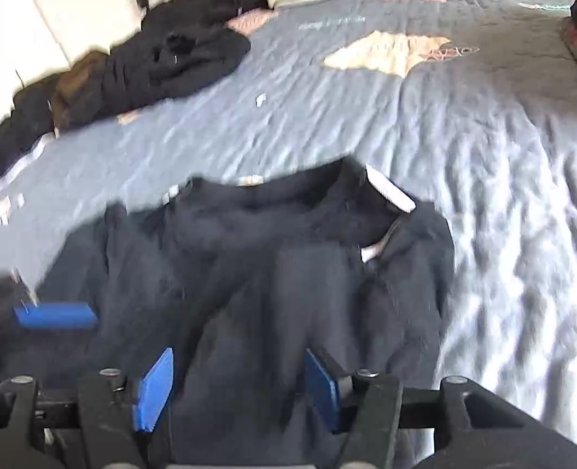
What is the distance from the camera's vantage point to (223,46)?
0.754 m

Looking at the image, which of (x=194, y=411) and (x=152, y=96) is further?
(x=152, y=96)

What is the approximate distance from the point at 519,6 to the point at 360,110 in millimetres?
592

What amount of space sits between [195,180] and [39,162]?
2.016 feet

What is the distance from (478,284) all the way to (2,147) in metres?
1.546

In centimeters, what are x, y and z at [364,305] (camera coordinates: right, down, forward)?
(4.8, 4.3, 24.9)

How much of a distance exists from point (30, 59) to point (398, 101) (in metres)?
2.501

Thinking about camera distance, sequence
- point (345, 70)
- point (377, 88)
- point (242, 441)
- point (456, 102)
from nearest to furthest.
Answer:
point (242, 441)
point (456, 102)
point (377, 88)
point (345, 70)

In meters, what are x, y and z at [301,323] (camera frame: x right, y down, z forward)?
(0.009, 0.054, 0.245)

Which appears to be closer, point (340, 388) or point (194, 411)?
point (340, 388)

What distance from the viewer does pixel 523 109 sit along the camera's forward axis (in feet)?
1.310

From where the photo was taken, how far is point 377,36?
0.733 metres

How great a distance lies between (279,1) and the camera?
1182 mm

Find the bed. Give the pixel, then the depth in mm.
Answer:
(517,153), 346 mm

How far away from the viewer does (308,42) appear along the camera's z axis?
0.817 meters

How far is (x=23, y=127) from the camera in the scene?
120.2cm

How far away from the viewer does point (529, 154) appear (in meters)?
0.341

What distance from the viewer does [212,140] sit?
1.849 feet
